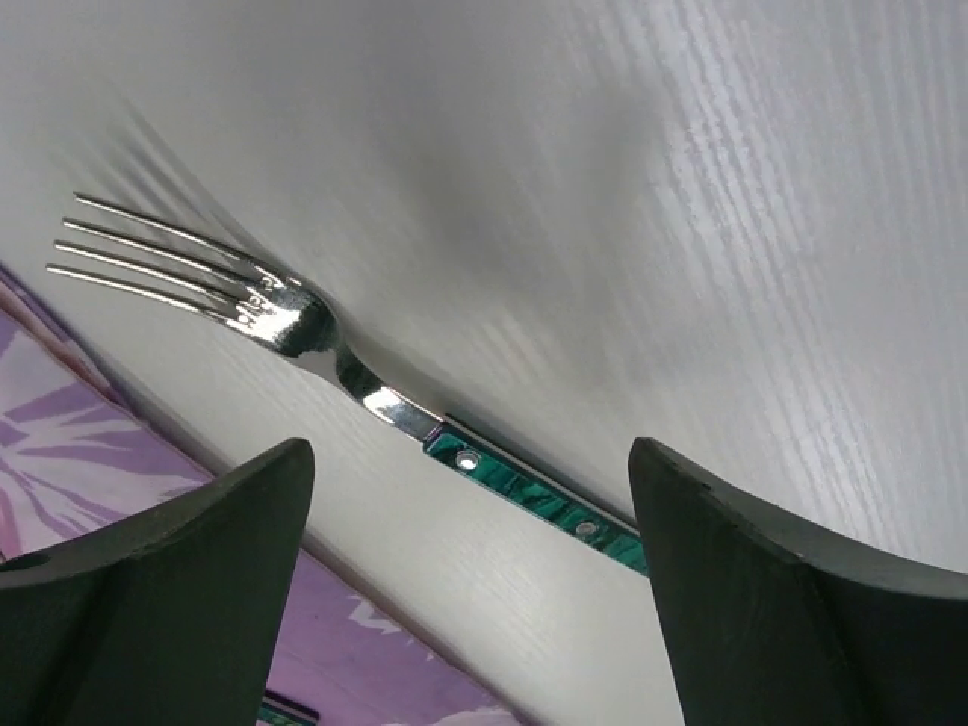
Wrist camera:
would moving the gripper left put more distance between it and the fork at <260, 301>?
(a) No (b) Yes
=> (a) No
left or right: which way does the fork at <260, 301> go to reach the teal handle at <459, 449>?
(a) left (b) right
=> (b) right
Would a 5 centimeters forward shift leave the gripper's fingertips short of the fork at <260, 301>?
(a) No (b) Yes
=> (a) No
